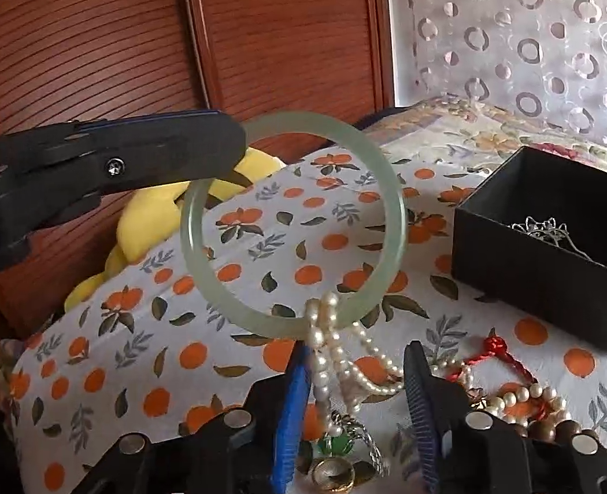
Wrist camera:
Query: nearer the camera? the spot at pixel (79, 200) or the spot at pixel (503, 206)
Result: The spot at pixel (79, 200).
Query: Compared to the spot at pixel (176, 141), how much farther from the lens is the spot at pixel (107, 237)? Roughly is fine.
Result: 0.66 m.
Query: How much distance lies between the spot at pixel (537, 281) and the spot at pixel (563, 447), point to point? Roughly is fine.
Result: 0.14 m.
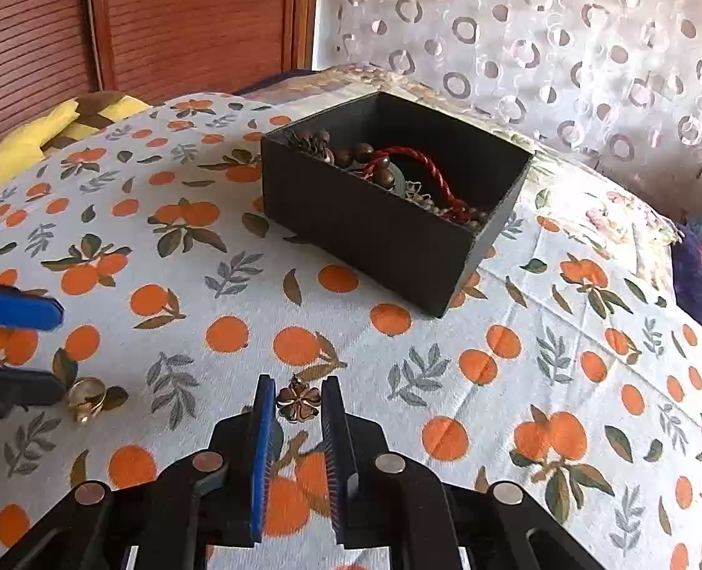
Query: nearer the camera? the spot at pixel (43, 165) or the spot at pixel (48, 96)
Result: The spot at pixel (43, 165).
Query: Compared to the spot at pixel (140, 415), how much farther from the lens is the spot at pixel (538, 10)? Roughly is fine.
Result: 1.19 m.
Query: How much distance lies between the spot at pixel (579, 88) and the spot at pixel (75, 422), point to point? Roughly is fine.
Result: 2.12 m.
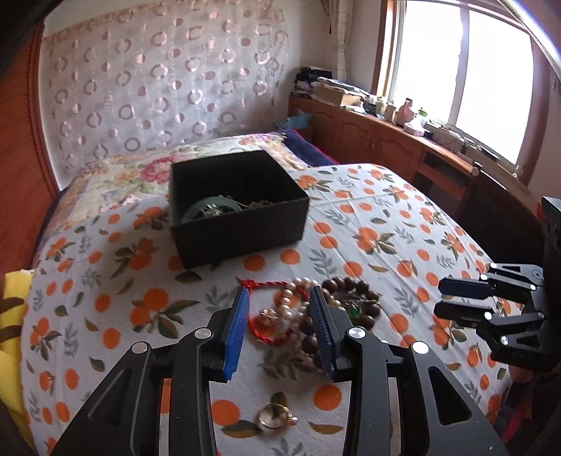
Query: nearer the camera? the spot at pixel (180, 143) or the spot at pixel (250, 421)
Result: The spot at pixel (250, 421).
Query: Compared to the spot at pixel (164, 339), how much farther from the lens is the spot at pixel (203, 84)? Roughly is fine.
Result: 1.32 m.
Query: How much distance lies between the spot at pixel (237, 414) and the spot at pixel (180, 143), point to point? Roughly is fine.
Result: 2.12 m.
